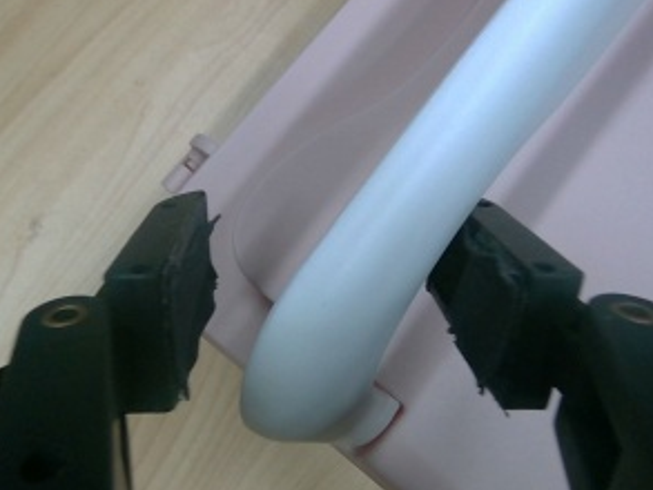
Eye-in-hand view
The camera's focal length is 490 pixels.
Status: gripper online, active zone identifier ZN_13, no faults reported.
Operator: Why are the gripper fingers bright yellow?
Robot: They are not yellow; they are dark, nearly black.
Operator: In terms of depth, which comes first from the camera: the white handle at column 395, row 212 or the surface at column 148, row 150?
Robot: Comparing the white handle at column 395, row 212 and the surface at column 148, row 150, the smaller distance from the camera belongs to the white handle at column 395, row 212.
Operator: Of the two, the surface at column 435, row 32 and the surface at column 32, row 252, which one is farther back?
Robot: Of the surface at column 435, row 32 and the surface at column 32, row 252, the one farther from the camera is the surface at column 32, row 252.
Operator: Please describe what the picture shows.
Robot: Two dark gripper fingers are positioned on either side of a pale, curved handle attached to a light pink plastic object, above a light wood-grain surface.
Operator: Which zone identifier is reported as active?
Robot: ZN_13
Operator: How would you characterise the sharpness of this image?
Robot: The image is somewhat soft and grainy, with limited fine detail.
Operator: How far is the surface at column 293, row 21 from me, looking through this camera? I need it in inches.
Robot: The distance between the lens and the surface at column 293, row 21 is 11.8 in.
